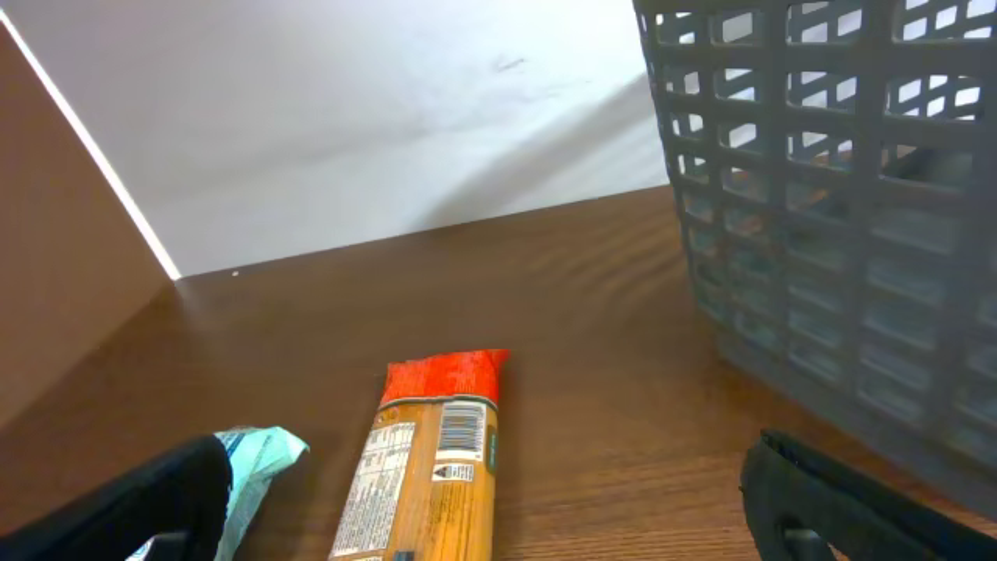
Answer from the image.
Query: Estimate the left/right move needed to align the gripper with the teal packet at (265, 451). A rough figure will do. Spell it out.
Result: left: one hundred forty-seven millimetres
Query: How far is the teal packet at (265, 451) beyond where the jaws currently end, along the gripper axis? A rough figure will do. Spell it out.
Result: one hundred sixty-six millimetres
